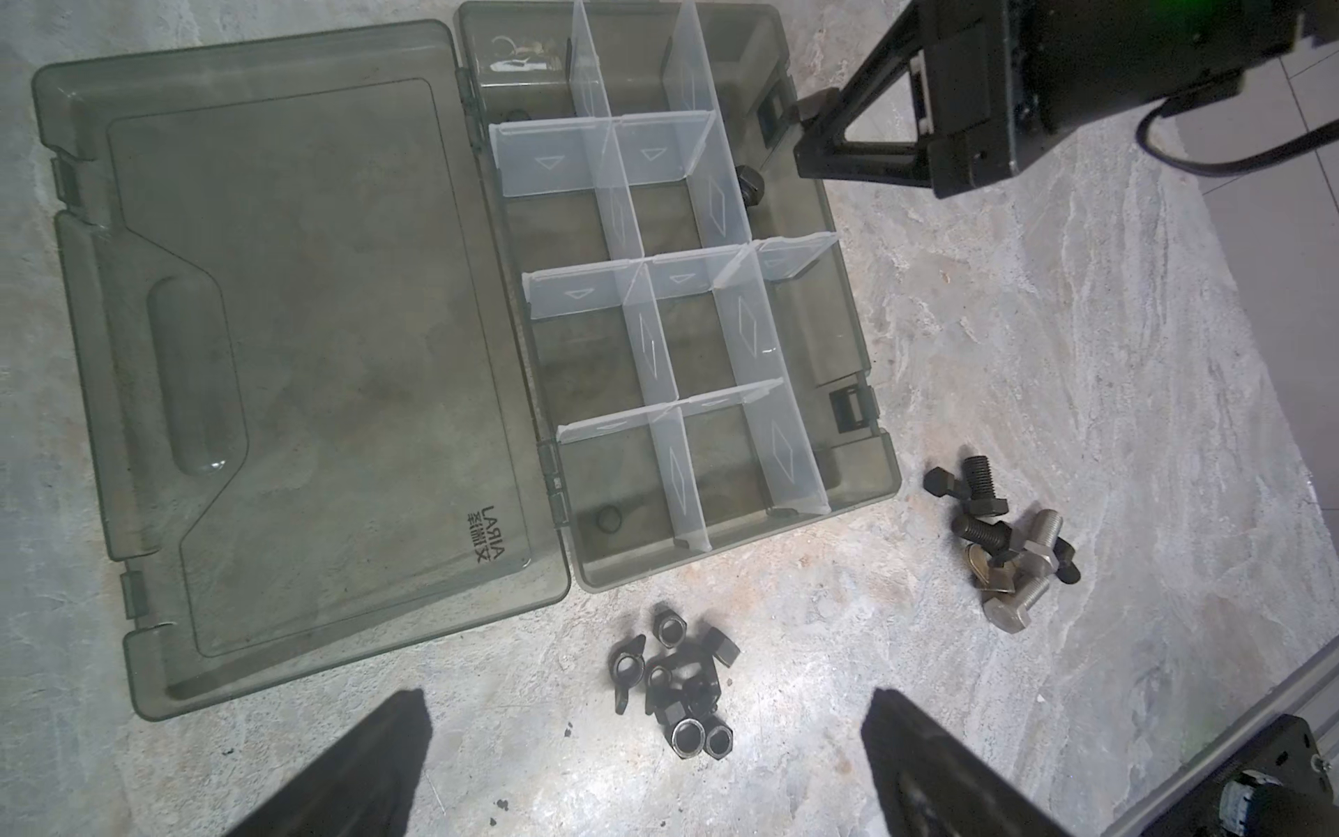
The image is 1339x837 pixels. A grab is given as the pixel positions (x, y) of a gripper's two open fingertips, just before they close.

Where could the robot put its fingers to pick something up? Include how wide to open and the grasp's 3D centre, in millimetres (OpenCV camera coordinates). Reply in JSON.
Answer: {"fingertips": [[935, 572], [1005, 491]], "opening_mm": 90, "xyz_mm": [237, 61, 341]}

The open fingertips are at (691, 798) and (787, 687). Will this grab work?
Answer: No

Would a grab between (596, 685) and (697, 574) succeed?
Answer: No

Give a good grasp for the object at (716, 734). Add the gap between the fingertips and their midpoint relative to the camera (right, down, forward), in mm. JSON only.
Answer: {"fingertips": [[633, 729], [730, 614]], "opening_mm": 82, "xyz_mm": [21, 126, 276]}

